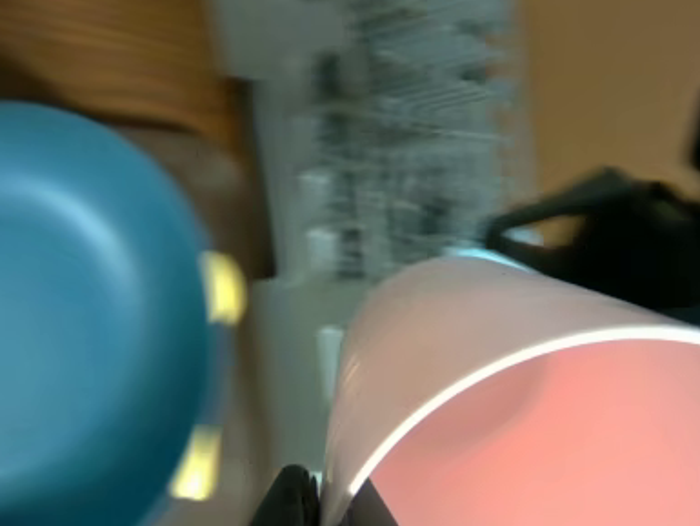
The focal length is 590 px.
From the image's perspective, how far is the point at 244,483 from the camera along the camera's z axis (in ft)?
1.355

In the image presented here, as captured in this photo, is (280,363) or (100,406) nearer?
(100,406)

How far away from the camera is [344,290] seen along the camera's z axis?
412 mm

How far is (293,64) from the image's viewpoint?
413 millimetres

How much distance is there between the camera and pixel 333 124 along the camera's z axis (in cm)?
43.5

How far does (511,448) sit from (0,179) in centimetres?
24.5

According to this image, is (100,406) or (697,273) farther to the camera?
(100,406)

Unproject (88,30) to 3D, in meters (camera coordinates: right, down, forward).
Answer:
(-0.147, -0.130, 0.326)

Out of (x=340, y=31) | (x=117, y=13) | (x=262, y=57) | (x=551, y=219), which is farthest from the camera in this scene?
(x=340, y=31)

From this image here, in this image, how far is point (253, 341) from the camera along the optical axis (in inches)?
16.81

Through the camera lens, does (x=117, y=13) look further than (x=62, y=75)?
Yes

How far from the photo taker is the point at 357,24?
46.7 centimetres

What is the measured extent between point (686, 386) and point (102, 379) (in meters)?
0.287

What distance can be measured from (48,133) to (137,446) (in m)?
0.163

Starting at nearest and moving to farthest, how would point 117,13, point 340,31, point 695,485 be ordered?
point 695,485 < point 117,13 < point 340,31

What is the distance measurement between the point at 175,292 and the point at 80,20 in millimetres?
158

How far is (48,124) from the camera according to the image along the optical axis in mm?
252

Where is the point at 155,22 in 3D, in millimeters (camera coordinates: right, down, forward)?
(-123, -151, 370)

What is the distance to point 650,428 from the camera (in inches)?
4.50

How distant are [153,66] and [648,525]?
1.167 feet

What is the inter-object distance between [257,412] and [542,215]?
0.247 m

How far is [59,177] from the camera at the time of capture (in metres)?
0.281

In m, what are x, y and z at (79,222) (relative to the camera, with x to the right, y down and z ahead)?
(-0.141, -0.021, 0.300)
